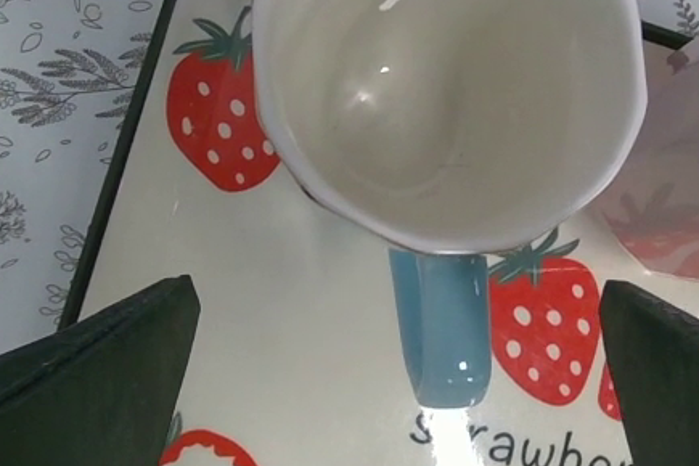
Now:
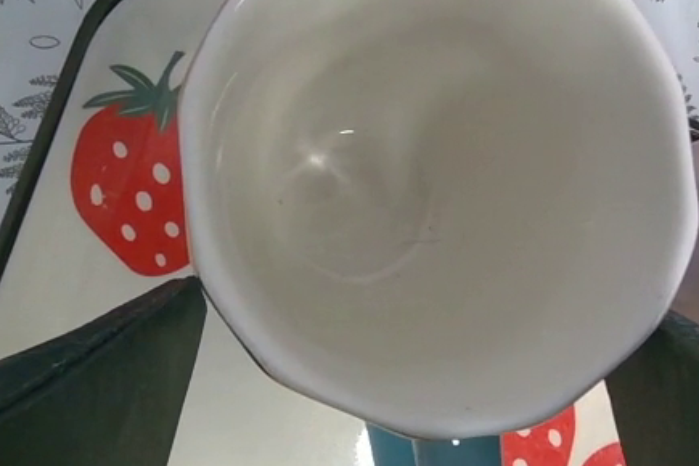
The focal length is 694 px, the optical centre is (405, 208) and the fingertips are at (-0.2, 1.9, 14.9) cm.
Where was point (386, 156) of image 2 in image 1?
[420, 90]
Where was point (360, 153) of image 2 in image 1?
[399, 88]
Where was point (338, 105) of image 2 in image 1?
[377, 46]
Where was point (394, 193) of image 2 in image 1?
[429, 122]
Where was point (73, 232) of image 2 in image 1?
[169, 159]
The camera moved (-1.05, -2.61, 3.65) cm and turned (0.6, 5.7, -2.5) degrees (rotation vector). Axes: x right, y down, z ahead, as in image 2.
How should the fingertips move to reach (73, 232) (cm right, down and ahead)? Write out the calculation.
Match in image 1: (169, 159)
Lens distortion: small
Without the rotation = (169, 159) rotated by (-0.6, -5.7, 2.5) degrees = (92, 152)
Parallax in y = 152 - 232 = -80 px
Pixels from centre = 152 - 208 = -56 px
Depth = (focal length * move down - pixels from centre * move ahead) / parallax = (694 * (-2.61) - (-56) * 3.65) / (-80) = (-1811.34 - (-204.4)) / (-80) = -1606.94 / (-80) = 20.1 cm
Right of the camera = (x - centre x) * depth / focal length = (73 - 405) * 20.1 / 694 = -9.6 cm
Down from the camera = (y - centre y) * depth / focal length = (232 - 208) * 20.1 / 694 = 0.7 cm
Offset = (right, down, depth) - fingertips = (-9.6, 0.7, 20.1) - (-0.2, 1.9, 14.9) = (-9.4, -1.2, 5.2) cm
If I closed now, would that point be between the fingertips? no
